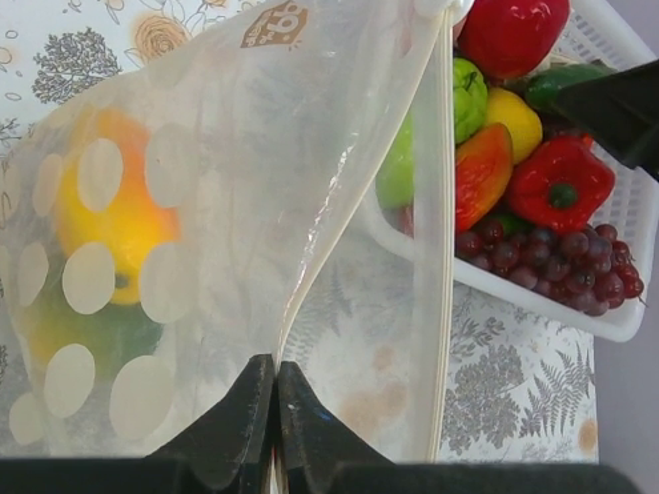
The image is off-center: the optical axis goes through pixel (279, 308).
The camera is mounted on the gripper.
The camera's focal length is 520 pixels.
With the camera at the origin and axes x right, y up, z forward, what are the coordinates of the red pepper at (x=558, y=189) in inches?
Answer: (8.7, 3.7, 16.2)
